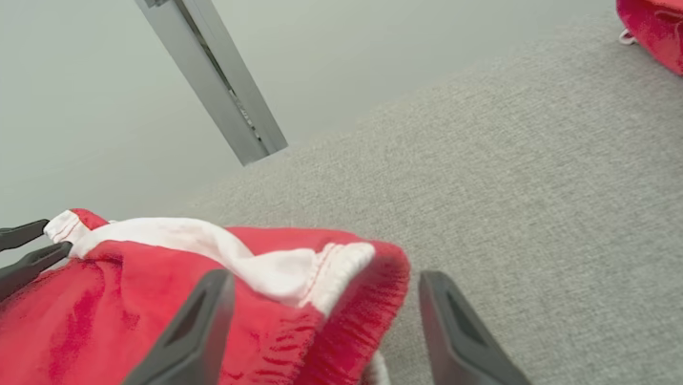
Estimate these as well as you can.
(1) How far from the camera would you say the point at (592, 216) is in centimeters? Roughly is fine. Write numbers in words.
Solution: Eighteen centimetres
(2) Need depth of the point at (166, 175) from the camera. Measure in centimeters. Roughly is fine. Write numbers in words.
Solution: Sixty-eight centimetres
(3) Depth estimate for the point at (518, 165), please. Measure in centimeters. Roughly is fine. Write numbers in words.
Solution: Twenty-two centimetres
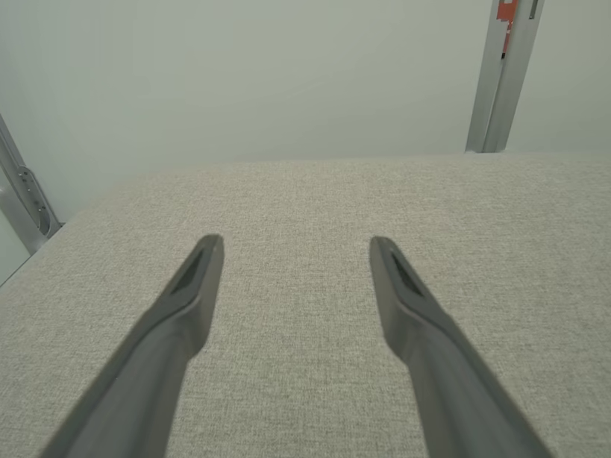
(4) How far from the camera would you say the point at (492, 21) is in centimeters? Roughly is fine. Write numbers in words.
Solution: Sixty centimetres
(5) Need depth of the point at (179, 147) from the camera. Measure in centimeters. Roughly is fine. Write numbers in words.
Solution: Seventy-five centimetres
(6) Depth estimate for the point at (306, 276), please. Measure in centimeters. Roughly is fine. Write numbers in words.
Solution: Twenty-six centimetres
